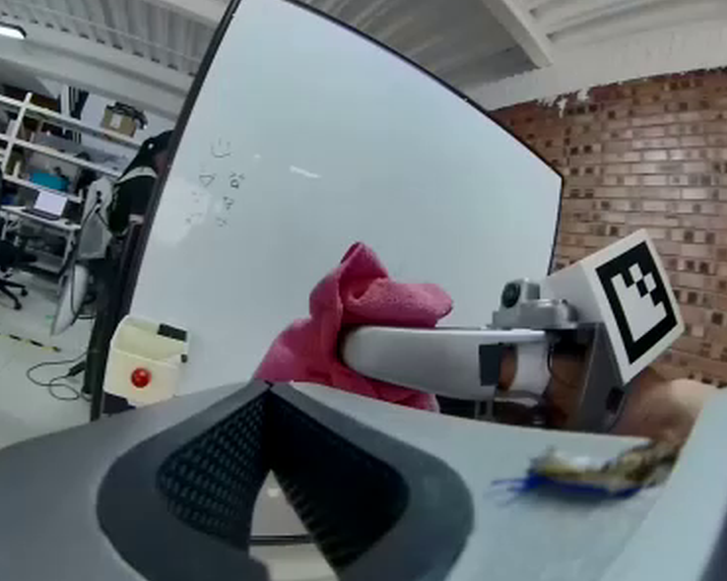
Of the spot at column 26, row 221 and the spot at column 330, row 48, is the latter farther from the camera?
=> No
Need depth of the spot at column 42, row 97 from the camera.
=> ~2.08 m
Which is closer to the camera if you compare the spot at column 129, row 119 and the spot at column 462, row 243?
=> The spot at column 462, row 243
How far away from the viewer does the spot at column 87, row 129 sit?
=> ~1.83 m
